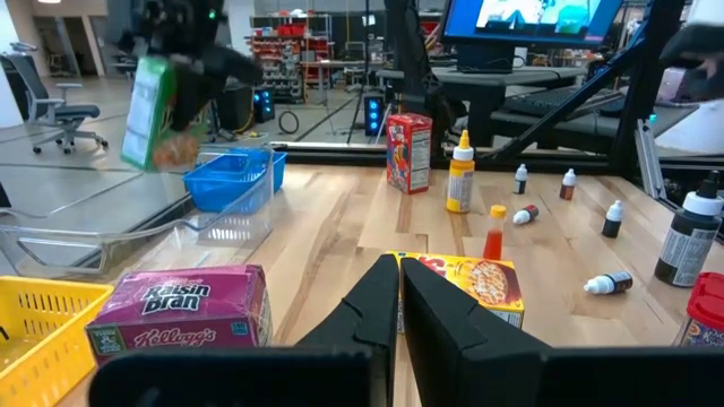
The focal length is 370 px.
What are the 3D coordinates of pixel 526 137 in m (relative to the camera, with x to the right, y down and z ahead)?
(0.322, -0.140, 0.730)

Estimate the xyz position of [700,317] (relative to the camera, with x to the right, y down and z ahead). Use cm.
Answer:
(21.8, 7.2, 23.6)

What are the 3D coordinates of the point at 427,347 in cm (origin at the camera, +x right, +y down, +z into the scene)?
(1.3, 3.0, 7.8)

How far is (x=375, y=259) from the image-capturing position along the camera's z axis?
463 millimetres

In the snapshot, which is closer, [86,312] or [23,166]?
[86,312]

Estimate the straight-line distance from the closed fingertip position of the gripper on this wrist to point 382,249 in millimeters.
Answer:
375

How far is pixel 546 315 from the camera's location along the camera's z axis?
369 mm

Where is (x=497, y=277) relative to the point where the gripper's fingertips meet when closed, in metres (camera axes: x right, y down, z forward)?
(0.100, 0.040, 0.195)

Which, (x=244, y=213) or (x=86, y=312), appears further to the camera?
(x=244, y=213)

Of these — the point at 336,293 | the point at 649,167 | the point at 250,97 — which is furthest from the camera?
the point at 250,97

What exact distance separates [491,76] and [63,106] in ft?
13.182

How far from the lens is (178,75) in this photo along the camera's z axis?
1.212ft

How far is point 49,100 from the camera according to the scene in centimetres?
339.2

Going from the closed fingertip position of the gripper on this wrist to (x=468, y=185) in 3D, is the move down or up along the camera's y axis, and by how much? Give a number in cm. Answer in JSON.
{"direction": "up", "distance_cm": 5.1}

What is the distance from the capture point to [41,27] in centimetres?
375.6

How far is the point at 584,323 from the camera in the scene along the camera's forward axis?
14.09 inches

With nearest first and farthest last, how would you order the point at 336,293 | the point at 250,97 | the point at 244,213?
the point at 336,293
the point at 244,213
the point at 250,97

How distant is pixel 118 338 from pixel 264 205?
1.202 feet

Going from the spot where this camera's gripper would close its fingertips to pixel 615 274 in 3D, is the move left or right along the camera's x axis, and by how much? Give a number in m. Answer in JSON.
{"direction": "right", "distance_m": 0.263}

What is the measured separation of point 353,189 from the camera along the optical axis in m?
0.644

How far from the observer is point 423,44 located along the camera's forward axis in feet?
2.086

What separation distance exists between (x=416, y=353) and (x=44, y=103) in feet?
15.093

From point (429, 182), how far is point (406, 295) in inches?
23.38

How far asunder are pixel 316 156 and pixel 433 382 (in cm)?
72.9

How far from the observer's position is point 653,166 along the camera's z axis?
637 millimetres

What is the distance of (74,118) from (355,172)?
154.19 inches

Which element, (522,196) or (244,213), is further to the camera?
(522,196)
